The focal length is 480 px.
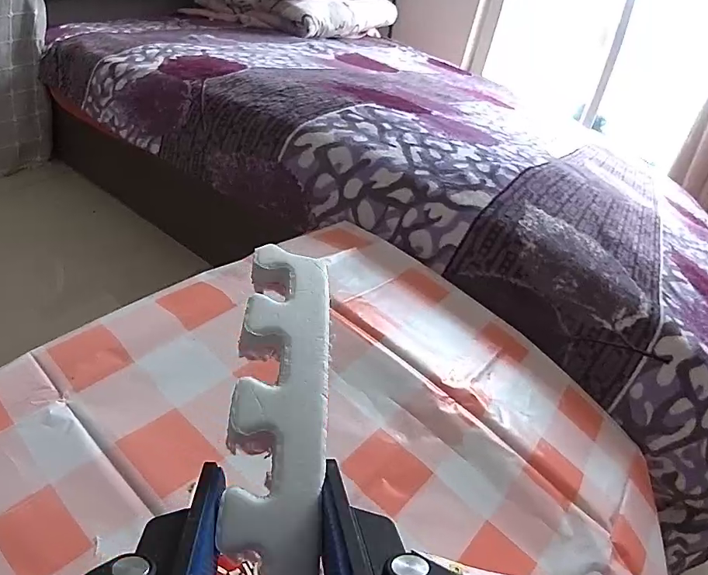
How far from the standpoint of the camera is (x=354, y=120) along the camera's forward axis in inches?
27.78

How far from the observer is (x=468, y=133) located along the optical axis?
832mm

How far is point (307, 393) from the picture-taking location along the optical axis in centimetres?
11.6

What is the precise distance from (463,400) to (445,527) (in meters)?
0.120

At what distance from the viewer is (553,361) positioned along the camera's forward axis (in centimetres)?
52.5

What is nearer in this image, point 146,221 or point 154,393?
point 154,393

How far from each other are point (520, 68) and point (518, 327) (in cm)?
234.0

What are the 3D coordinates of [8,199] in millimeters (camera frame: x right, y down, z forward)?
(-824, -254, 937)

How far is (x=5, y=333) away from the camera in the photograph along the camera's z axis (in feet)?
2.092

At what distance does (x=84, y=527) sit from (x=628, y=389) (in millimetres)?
552

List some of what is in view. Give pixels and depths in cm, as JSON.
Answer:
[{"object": "notched white foam strip", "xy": [282, 438], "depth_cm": 10.8}, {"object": "orange-and-white checked table", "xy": [63, 445], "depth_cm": 27.1}]

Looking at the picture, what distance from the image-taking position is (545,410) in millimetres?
432

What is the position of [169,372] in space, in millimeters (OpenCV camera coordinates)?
(-144, 65, 350)

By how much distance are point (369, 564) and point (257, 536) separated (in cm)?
3.2

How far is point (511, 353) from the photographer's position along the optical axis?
1.610 feet

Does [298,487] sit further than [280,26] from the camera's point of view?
No

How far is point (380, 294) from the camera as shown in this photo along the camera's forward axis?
1.636 feet

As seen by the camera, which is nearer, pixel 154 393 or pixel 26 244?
pixel 154 393
